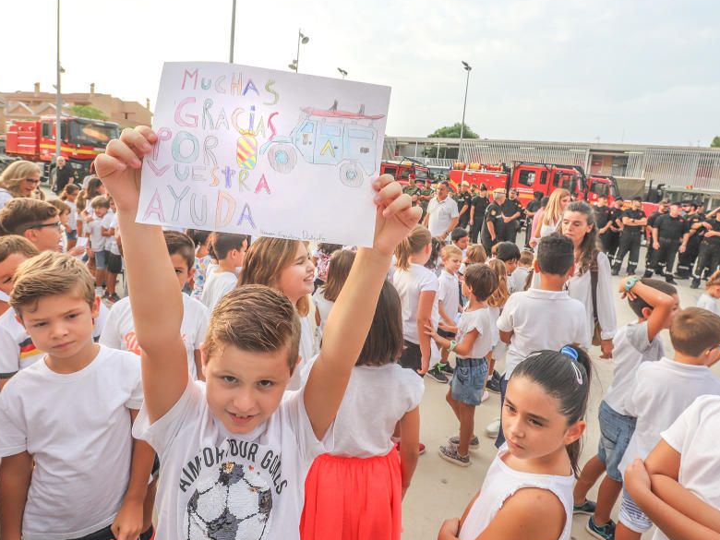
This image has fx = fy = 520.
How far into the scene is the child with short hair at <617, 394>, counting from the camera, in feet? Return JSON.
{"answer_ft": 6.9}

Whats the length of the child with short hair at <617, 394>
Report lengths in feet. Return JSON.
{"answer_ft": 3.4}

